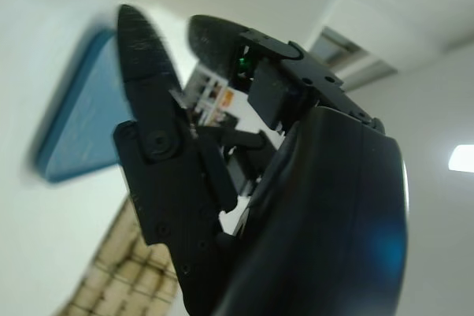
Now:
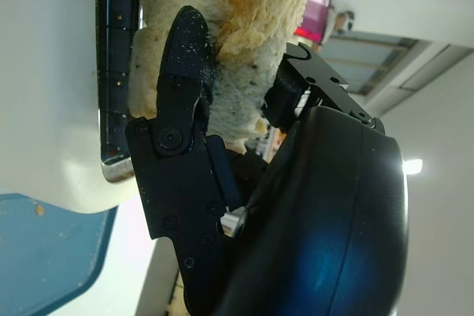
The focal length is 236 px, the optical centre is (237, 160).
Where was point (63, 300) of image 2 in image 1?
[113, 161]
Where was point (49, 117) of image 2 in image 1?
out of view
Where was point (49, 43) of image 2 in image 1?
out of view
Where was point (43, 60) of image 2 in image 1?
out of view
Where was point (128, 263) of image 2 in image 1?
hidden
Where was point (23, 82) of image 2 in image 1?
out of view
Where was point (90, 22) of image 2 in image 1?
out of view
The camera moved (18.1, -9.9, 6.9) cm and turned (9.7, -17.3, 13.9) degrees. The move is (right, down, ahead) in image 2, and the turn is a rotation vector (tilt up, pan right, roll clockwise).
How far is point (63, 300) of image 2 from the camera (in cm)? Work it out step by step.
Same point in image 1: (113, 161)
Lens distortion: small
Without the rotation = (113, 161) rotated by (-9.7, 17.3, -13.9) degrees = (199, 219)
Shift in x = 199 - 63 = 136 px
Pixels from centre = 199 - 237 = -38 px
Depth = (focal length * move right - pixels from centre * move ahead) / shift = (236 * 18.1 - (-38) * 6.9) / 136 = (4271.6 - (-262.2)) / 136 = 4533.8 / 136 = 33.3 cm
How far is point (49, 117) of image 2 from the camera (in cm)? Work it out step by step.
Same point in image 1: out of view, so can't triangulate
Depth by eye ≈ 9.9 cm
